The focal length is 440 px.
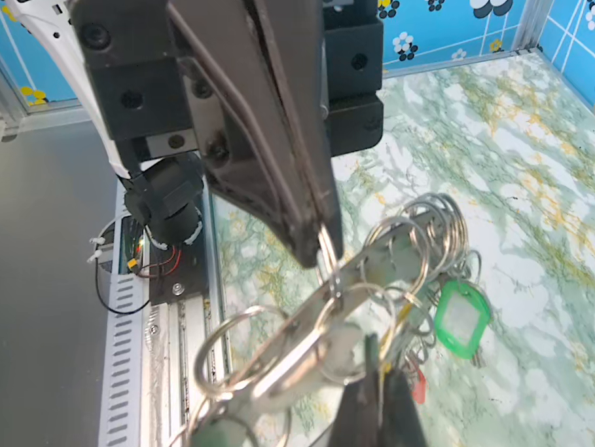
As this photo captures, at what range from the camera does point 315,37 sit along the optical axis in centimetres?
12.1

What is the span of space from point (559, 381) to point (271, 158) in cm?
54.3

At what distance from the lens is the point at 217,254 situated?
0.639 metres

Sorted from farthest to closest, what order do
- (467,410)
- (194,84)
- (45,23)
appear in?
(467,410) > (45,23) > (194,84)

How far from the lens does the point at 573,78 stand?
803mm

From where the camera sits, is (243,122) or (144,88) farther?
(144,88)

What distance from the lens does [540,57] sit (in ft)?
2.755

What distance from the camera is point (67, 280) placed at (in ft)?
2.079

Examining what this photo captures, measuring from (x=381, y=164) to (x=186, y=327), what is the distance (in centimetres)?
35.6

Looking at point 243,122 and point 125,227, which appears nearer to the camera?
point 243,122

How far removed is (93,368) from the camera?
571 mm

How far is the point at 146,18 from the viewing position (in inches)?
5.09

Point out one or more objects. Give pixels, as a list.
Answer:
- keyring [290, 368]

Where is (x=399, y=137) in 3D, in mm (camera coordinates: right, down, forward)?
(182, -141, 736)

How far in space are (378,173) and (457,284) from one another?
22.45 inches

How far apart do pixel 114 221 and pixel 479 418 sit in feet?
1.743

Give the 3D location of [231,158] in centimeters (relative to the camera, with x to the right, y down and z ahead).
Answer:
(-2.0, -2.1, 14.9)

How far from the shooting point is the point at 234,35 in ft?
0.399
